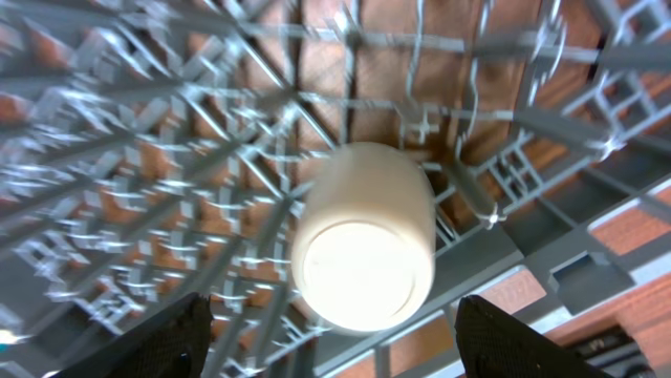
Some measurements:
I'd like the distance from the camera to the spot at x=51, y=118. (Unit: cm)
23.8 cm
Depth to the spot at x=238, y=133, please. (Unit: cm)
22.8 cm
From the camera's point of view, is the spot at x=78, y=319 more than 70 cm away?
no
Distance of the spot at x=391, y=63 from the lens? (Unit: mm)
207 mm
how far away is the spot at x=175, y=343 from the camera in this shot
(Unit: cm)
7.6 cm
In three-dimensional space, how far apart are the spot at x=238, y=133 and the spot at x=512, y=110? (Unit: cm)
17.7 cm
